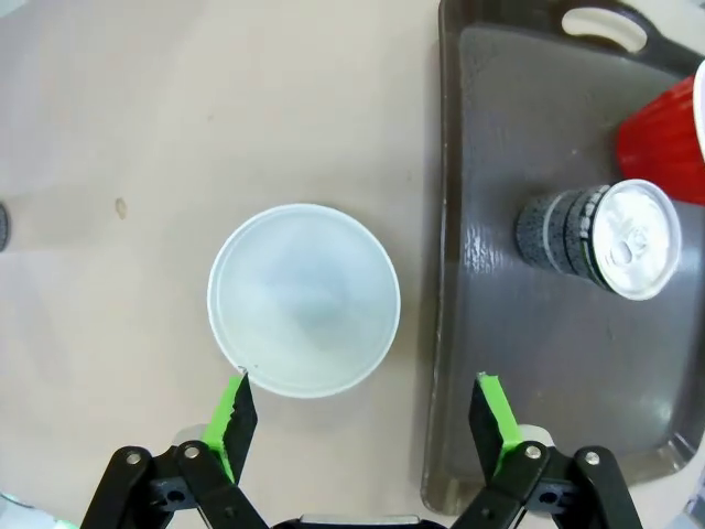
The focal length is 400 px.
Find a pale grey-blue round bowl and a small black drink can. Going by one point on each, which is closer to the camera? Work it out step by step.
Pale grey-blue round bowl: pixel (303, 301), depth ≈ 27.0 cm
Small black drink can: pixel (595, 236), depth ≈ 14.7 cm
Comparison: 14.7 < 27.0
Closer: small black drink can
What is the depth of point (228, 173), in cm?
26.2
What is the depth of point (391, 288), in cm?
23.4
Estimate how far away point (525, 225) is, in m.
0.23
